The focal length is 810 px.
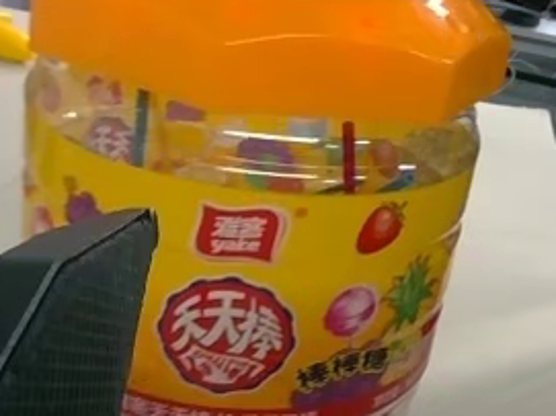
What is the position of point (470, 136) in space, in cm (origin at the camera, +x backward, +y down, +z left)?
(-20.2, -1.8, -4.9)

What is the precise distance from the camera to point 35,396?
0.07 metres

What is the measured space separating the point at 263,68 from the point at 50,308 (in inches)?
4.14

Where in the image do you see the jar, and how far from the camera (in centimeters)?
(259, 246), 18.5 centimeters

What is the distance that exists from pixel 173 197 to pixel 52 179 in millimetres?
37

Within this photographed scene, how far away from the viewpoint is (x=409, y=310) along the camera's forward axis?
21.0 centimetres

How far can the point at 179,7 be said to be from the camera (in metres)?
0.17

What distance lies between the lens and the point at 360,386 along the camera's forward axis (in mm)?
212

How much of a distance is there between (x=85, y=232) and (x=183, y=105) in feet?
0.30

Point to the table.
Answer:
(544,408)

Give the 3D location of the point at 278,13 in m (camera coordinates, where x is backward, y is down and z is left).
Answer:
(-0.170, -0.041, 0.000)

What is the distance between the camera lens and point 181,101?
17.6cm

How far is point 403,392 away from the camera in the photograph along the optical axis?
9.05 inches

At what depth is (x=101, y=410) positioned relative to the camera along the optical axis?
0.278 feet

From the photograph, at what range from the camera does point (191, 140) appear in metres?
0.18

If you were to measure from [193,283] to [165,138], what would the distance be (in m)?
0.04
